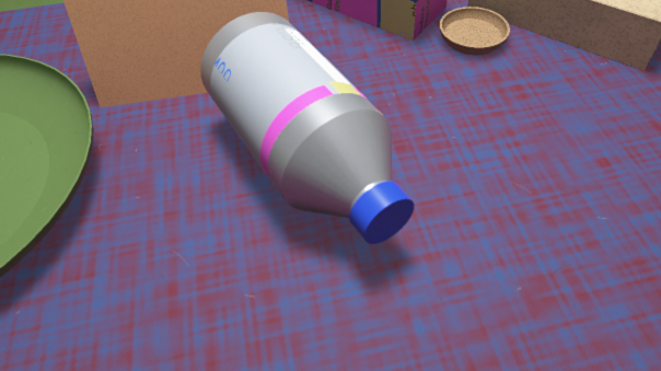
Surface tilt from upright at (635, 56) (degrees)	0
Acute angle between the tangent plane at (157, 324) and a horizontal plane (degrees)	0
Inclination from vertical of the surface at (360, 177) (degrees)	52
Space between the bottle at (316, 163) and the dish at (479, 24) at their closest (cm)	11.0
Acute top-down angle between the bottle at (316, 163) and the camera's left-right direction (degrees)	58
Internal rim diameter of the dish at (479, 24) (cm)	4.9
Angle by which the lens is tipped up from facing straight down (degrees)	38
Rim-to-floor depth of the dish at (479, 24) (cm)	0.8
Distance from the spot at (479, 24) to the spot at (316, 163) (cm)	22.7
